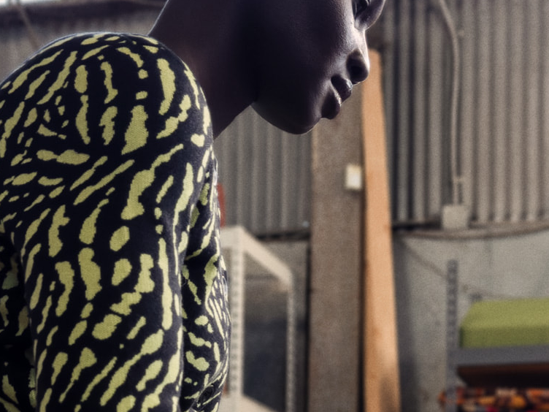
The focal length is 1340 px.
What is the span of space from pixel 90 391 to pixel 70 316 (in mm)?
41

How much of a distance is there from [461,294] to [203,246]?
116 inches

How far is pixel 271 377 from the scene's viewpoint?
12.4 feet

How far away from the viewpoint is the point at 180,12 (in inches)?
36.7

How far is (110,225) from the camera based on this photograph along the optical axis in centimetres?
72

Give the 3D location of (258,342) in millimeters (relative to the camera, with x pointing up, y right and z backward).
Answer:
(-389, -44, -3833)

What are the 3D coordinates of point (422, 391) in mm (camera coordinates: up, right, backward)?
(-508, 405, -3647)

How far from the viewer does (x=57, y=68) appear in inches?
32.3

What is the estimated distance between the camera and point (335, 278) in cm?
366

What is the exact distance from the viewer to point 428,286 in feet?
12.2

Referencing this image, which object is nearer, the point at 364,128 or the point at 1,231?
the point at 1,231

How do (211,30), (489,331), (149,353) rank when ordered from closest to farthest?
1. (149,353)
2. (211,30)
3. (489,331)

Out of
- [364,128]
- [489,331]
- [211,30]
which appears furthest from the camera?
[364,128]

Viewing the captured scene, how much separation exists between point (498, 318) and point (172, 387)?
2512mm

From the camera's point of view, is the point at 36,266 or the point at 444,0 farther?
the point at 444,0

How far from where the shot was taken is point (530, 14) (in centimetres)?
385

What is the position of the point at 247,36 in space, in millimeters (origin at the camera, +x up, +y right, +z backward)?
(116, -18, -930)

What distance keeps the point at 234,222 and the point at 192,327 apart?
3091 mm

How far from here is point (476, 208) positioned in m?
3.76

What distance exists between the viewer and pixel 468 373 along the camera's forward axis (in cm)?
326

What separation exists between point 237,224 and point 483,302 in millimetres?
927

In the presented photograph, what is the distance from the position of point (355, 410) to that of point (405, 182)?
2.28 ft

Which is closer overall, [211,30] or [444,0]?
[211,30]
